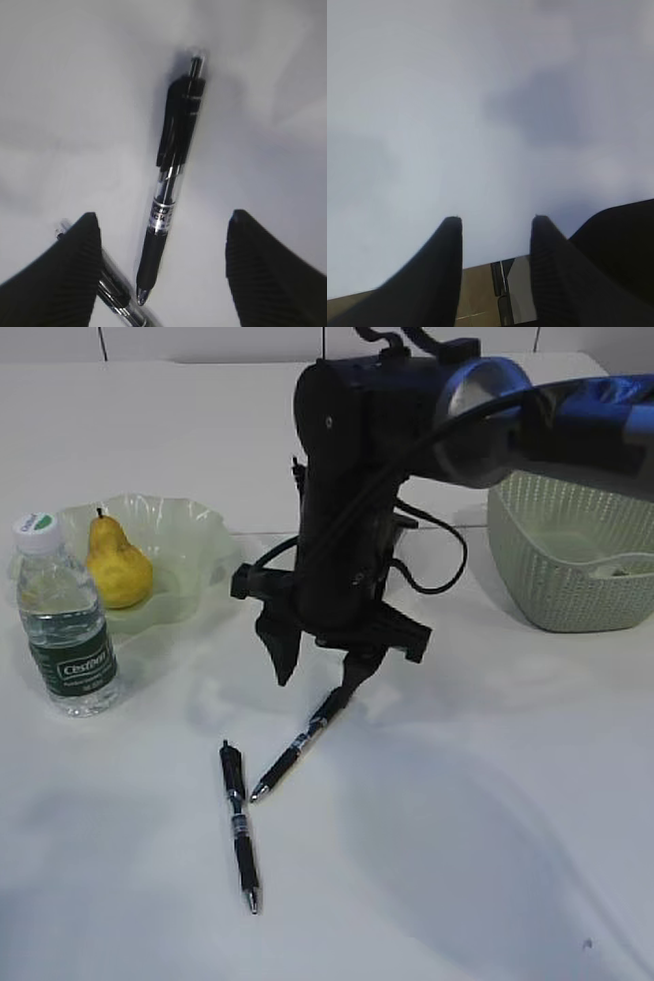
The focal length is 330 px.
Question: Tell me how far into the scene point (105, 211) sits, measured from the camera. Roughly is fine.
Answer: Maybe 191 mm.

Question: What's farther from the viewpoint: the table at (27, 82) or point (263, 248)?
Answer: That's the table at (27, 82).

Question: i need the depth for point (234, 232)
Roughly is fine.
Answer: I'd say 107 mm.

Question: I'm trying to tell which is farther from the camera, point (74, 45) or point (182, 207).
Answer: Point (182, 207), it's more distant.

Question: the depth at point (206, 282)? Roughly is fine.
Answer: Around 200 mm.

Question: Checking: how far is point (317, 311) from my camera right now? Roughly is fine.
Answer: It's about 64 mm away.

